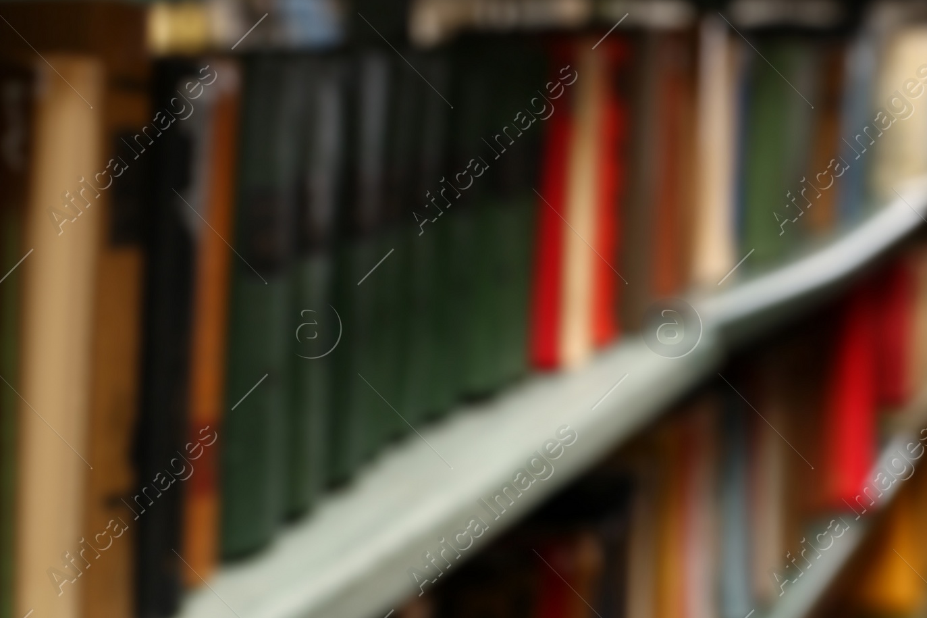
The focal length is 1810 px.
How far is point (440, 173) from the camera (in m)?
0.982
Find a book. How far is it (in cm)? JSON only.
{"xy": [1, 364], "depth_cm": 68.8}
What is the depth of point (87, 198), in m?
0.709
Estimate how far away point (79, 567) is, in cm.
71.7
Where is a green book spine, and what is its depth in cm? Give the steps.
Pixel: (261, 312)
Edges: (242, 555), (271, 55)
Size in the image = √((271 − 242)² + (555 − 55)²) = 501 px
Physical size ≈ 22.3 cm
Depth = focal length × physical size / size in the image = 1810 × 22.3 / 501 = 80.6 cm
